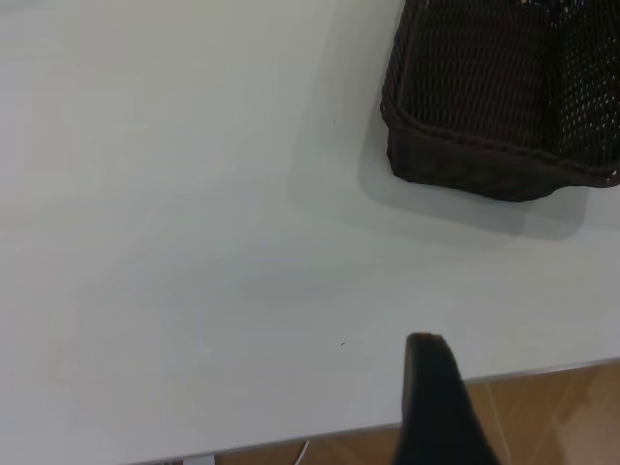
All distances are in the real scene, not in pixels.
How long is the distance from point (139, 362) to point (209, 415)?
0.233 feet

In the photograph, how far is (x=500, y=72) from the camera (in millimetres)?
570

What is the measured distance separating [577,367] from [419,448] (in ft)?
1.469

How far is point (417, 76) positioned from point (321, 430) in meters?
0.333

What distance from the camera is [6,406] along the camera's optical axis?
456 millimetres

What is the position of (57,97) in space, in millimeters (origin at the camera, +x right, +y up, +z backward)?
(-249, 137, -576)

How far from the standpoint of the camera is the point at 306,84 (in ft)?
1.930

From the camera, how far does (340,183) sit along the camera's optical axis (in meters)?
0.542

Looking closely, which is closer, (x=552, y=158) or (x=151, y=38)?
(x=552, y=158)

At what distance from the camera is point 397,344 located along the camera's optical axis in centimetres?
48.1

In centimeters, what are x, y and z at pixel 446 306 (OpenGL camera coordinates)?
(10.8, -5.6, -49.5)

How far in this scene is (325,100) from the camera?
581 millimetres

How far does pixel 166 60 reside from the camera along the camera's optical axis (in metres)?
0.597

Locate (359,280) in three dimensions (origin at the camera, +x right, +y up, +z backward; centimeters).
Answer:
(3.7, -3.5, -50.4)

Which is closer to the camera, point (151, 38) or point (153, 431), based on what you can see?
point (153, 431)

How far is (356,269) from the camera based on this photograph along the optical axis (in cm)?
50.7

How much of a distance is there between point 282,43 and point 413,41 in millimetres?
176

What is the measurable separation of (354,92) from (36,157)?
30.4 cm

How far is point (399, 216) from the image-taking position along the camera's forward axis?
52.9 cm

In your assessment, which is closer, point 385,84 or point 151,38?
point 385,84

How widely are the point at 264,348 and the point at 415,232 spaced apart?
16.6 centimetres
